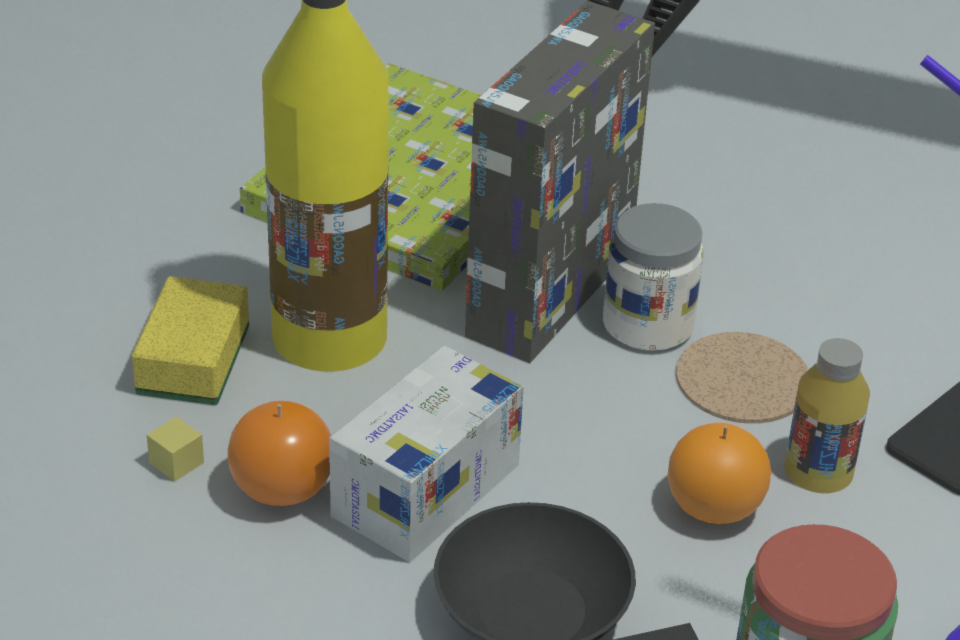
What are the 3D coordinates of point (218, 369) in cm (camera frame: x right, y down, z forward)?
(-19.0, 3.6, 149.6)

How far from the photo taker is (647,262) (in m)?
1.518

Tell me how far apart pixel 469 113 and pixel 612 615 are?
58.1 centimetres

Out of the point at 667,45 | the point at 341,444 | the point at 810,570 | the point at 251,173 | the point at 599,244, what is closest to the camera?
the point at 810,570

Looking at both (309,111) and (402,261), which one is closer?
(309,111)

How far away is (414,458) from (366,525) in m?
0.071

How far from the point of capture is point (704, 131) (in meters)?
1.809

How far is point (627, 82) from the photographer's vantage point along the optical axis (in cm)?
152.8

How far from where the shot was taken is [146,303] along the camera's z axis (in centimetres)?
159.8

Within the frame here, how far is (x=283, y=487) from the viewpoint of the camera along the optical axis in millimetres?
1393

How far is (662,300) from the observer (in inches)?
60.46

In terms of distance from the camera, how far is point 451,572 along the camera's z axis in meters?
1.356

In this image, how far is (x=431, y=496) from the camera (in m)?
1.377

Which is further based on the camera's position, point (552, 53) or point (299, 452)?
point (552, 53)

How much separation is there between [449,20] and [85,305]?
0.519 m

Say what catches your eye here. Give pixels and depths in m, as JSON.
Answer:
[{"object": "coaster", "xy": [741, 377], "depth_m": 1.547}, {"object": "jar", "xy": [819, 588], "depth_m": 1.179}]

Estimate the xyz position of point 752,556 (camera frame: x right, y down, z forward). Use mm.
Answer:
(186, 162, 1408)

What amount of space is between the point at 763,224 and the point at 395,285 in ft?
1.036
